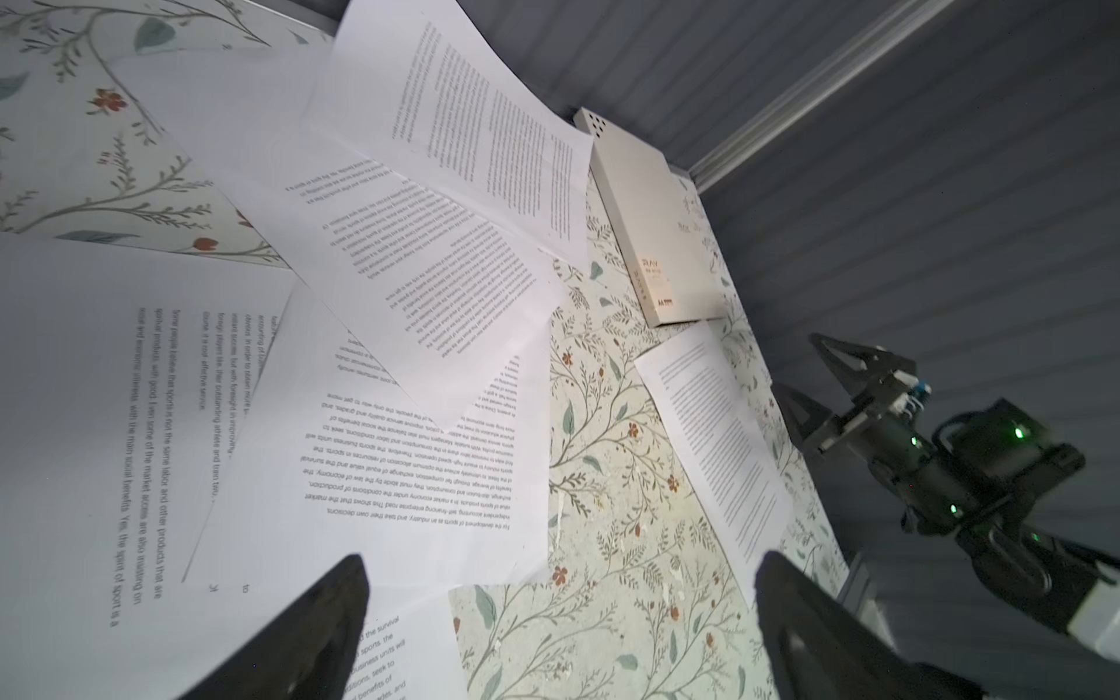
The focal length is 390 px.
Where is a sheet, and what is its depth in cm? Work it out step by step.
Position in the image: (417, 98)
Edges: (335, 38), (587, 172)
Size in the image = √((587 - 335)² + (172 - 38)²) = 285 px
Actual size ≈ 30.3 cm
Distance from the camera = focal length · actual size / size in the image = 390 · 30.3 / 285 = 41.5 cm
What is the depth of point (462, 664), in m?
0.249
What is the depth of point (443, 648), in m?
0.244
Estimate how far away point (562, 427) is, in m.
0.366
